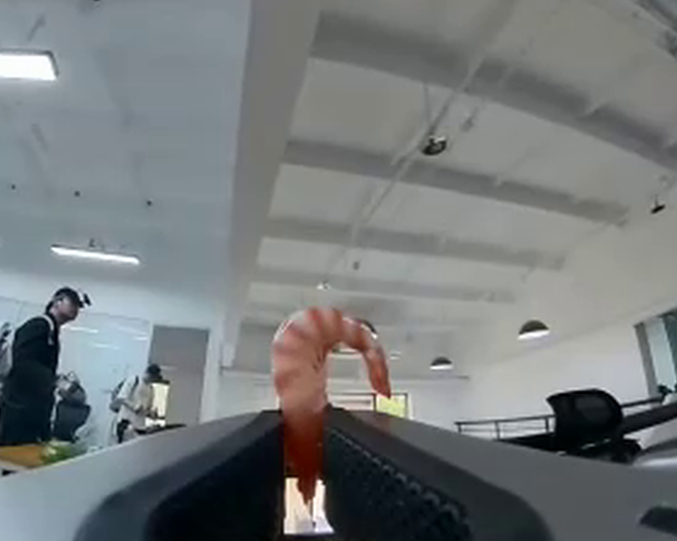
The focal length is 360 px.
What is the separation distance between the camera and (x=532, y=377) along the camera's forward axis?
6672mm

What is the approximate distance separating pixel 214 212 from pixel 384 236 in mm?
2549

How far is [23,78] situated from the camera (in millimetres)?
2461

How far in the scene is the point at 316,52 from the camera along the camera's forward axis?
246.7 centimetres

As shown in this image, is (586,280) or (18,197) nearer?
(18,197)

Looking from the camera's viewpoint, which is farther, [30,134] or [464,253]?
[464,253]

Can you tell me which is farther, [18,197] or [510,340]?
[510,340]

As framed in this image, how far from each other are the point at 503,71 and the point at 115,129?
3843mm

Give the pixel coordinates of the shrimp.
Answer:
[309, 372]

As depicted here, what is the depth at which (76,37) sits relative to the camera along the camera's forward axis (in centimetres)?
221.2

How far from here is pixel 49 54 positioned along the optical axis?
154.5cm

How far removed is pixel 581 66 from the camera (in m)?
2.712

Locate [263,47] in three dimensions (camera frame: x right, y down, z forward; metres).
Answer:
(-0.230, -0.711, 1.021)

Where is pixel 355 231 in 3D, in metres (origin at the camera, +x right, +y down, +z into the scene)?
(0.251, -0.562, 5.290)

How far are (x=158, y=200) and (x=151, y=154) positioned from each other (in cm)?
97.4

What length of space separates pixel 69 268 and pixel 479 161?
20.148 ft

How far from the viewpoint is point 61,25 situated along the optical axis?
2.082 m

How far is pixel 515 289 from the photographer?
7388mm
